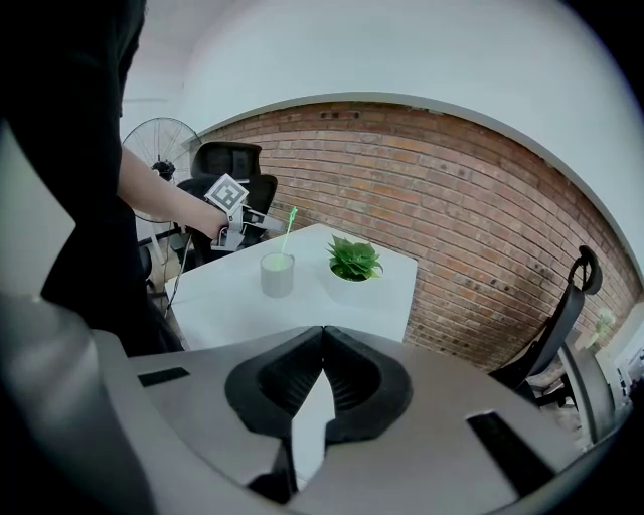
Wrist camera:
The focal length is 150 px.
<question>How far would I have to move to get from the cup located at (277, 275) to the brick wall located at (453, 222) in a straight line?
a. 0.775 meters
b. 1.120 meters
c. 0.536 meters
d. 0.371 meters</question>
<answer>a. 0.775 meters</answer>
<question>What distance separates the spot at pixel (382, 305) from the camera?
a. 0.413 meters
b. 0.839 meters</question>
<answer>a. 0.413 meters</answer>
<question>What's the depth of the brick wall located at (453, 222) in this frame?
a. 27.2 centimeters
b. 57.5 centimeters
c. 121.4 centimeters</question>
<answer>b. 57.5 centimeters</answer>
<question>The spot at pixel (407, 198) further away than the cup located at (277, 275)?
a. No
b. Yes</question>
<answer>b. Yes</answer>
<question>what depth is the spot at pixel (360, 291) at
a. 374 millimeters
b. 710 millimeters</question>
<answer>a. 374 millimeters</answer>
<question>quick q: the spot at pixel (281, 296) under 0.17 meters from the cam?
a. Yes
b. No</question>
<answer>b. No</answer>
